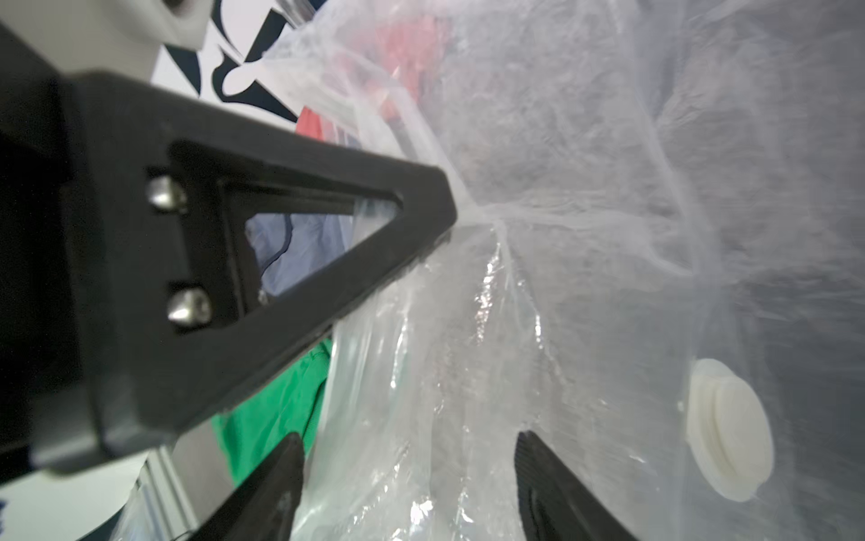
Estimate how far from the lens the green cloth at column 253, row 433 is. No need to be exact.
35 cm.
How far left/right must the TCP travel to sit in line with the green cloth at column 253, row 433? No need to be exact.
Left by 19 cm.
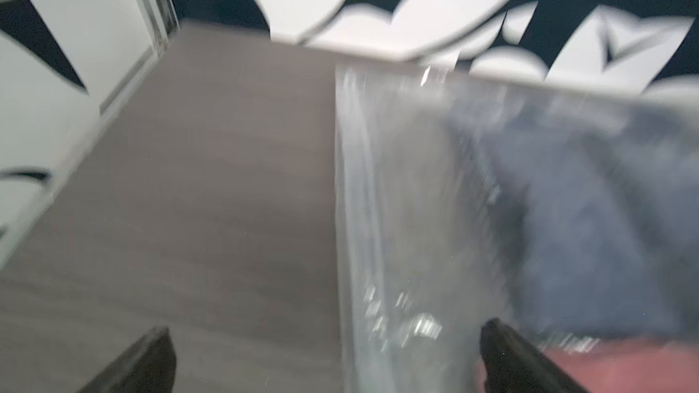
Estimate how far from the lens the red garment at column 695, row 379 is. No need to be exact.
20 cm.
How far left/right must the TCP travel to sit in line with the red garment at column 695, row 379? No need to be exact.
Right by 23 cm.
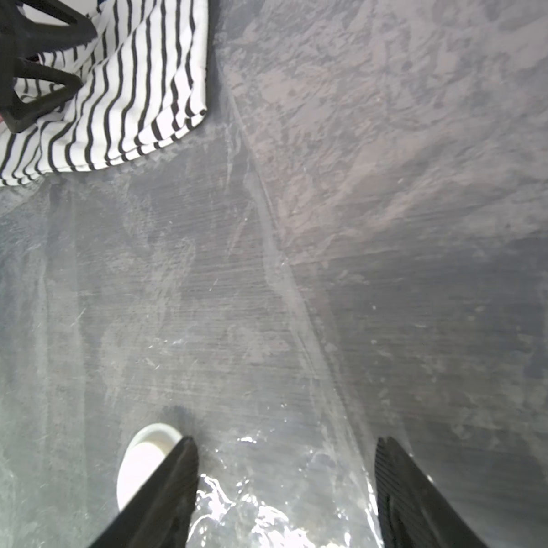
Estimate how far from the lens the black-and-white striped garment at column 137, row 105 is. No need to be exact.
25 cm.
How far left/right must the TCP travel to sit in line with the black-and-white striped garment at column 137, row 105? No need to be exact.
Left by 13 cm.
